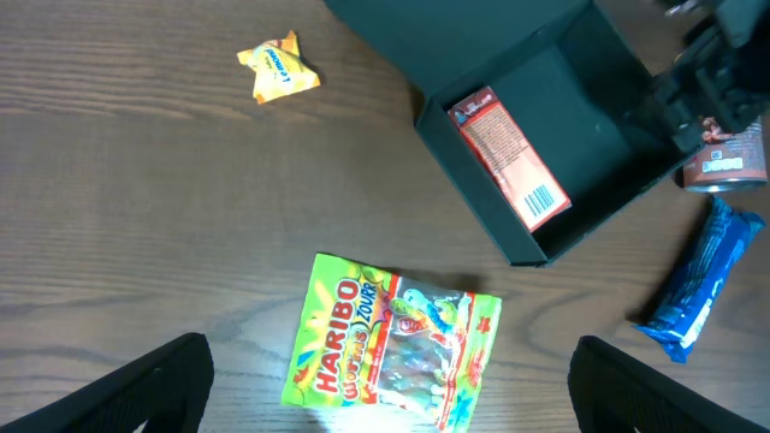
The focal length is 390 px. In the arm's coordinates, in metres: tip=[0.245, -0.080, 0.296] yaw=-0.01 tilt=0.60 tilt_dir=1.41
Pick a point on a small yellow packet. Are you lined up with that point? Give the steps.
Small yellow packet: pixel (286, 77)
Where the gripper would land if lowered straight down: (355, 292)
Offset right in the picture: about -0.072 m
Offset up in the picture: about 0.207 m
Picture right, in the arm's axes = (cos(yaw), sin(yaw)) = (cos(-0.01), sin(-0.01)) = (1.000, -0.010)
Picture up, in the arm's axes = (-sin(yaw), cos(yaw)) = (0.010, 1.000)
Move = offset right * picture right + offset up * picture up = -0.072 * (1.000, -0.010) + 0.207 * (0.010, 1.000) = (-0.070, 0.208) m
New position = tip + move = (0.245, -0.080) + (-0.070, 0.208) = (0.175, 0.128) m
Distance to move = sqrt((-0.070)^2 + 0.208^2) = 0.219 m
Lined up (within 0.02 m)? 0.219 >= 0.02, so no
